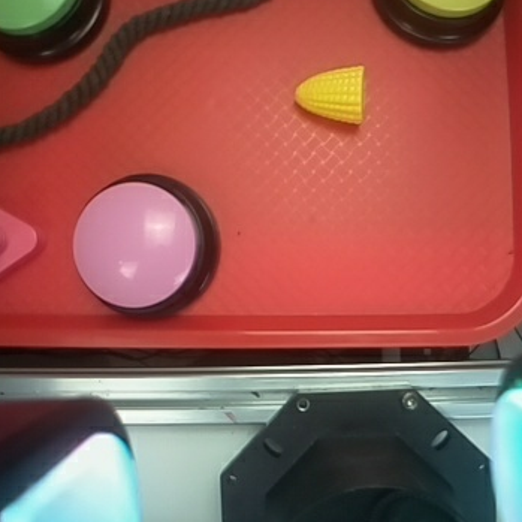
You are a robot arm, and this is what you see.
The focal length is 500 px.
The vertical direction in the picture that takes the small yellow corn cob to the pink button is down.
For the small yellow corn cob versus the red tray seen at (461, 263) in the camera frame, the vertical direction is up.
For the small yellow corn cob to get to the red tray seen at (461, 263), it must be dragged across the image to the right.
